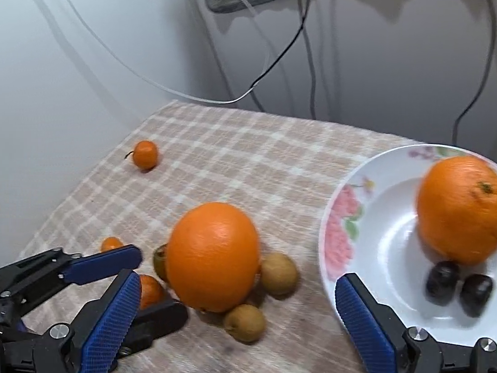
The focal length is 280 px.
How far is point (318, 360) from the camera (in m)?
0.149
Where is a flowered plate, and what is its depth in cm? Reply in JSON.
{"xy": [379, 230], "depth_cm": 18.4}
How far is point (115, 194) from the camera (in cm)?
33.9
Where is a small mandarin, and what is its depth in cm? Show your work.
Location: (145, 154)
Edge pixels: (135, 166), (156, 145)
Apparent size = √((156 - 135)² + (166 - 145)²) = 30 px
Actual size ≈ 3.8 cm
Distance from the camera = focal length · actual size / apparent size = 280 · 3.8 / 30 = 35.5 cm
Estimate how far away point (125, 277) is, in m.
0.102
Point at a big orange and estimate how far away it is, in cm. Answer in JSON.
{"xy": [212, 257], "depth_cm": 16.3}
